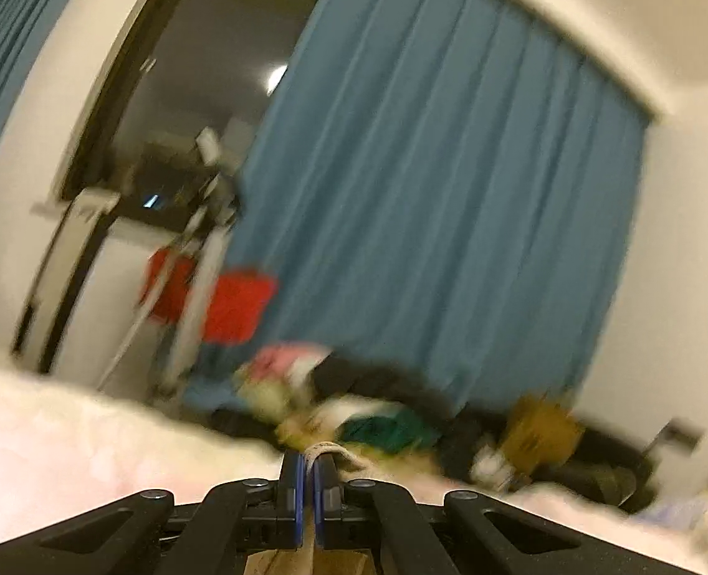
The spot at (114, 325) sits 5.0 ft from the camera.
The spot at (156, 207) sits 5.5 ft from the camera.
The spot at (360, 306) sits 5.7 ft from the camera.
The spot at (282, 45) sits 5.9 ft from the camera.
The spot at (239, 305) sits 4.0 ft from the camera.
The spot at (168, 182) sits 5.7 ft from the camera.
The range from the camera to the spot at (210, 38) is 5.7 ft.
